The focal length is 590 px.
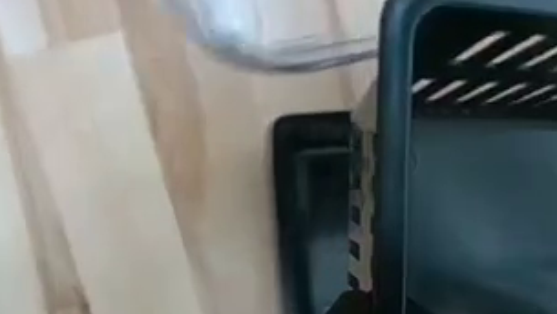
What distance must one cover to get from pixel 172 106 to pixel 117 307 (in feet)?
0.28

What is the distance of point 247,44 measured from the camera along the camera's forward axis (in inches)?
9.67

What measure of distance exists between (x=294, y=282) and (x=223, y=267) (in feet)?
0.10

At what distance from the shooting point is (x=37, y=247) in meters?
0.24

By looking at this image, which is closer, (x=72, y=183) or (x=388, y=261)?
(x=388, y=261)

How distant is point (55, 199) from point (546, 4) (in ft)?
0.67

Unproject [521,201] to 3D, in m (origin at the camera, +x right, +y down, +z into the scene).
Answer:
(0.067, 0.012, 0.160)

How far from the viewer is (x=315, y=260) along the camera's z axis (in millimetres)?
241

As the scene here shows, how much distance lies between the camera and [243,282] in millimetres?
252

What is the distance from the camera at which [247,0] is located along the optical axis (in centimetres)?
24.5

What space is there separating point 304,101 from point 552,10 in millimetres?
161

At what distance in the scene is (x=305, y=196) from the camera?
0.24 metres

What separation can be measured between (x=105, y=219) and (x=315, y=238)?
8.5cm

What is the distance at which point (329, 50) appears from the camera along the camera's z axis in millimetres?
248

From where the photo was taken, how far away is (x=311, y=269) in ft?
0.79

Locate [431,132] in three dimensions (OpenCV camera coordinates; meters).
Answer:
(0.041, -0.006, 0.156)

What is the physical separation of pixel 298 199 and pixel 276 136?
0.03 metres

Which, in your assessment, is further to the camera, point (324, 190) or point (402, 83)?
point (324, 190)

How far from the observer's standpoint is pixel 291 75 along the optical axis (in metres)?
0.25

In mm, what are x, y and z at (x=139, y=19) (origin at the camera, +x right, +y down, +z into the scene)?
(-53, -52, 242)

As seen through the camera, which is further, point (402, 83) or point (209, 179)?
point (209, 179)
